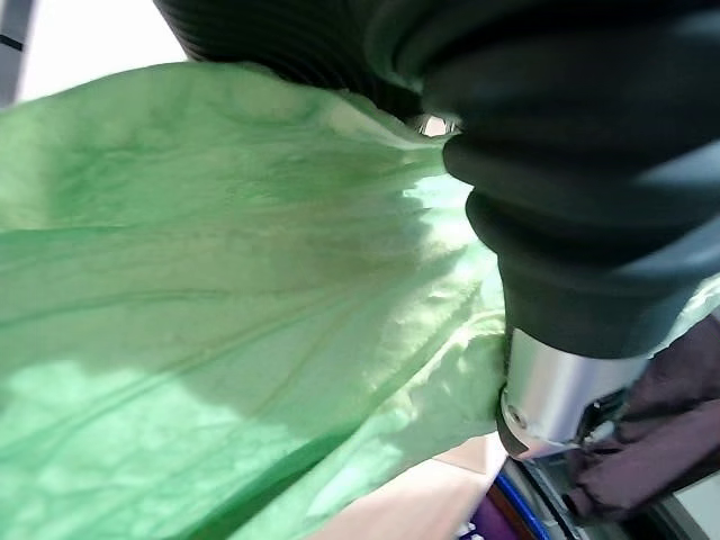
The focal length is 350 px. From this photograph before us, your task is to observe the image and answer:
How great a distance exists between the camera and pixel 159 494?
0.292 ft

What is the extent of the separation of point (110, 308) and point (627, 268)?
119 mm

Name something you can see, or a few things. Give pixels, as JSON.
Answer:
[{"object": "cabbage", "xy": [225, 338]}]

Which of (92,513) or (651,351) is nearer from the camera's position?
(651,351)

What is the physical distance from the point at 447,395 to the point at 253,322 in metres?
0.059

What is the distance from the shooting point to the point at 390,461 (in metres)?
0.096

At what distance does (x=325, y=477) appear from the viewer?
0.300 ft

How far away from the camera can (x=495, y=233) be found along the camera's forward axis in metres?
0.063

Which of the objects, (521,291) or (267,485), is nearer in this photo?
(521,291)

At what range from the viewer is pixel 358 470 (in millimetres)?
94

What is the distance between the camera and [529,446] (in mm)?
89

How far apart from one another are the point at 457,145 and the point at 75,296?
10.7 centimetres

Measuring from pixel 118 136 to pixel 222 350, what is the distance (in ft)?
0.221

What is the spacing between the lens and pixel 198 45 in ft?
0.272

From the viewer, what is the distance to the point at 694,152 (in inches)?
1.62

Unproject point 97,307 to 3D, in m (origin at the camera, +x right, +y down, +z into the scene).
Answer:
(-0.075, 0.005, 0.098)

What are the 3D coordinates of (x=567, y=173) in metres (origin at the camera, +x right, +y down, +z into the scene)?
(0.026, -0.015, 0.047)
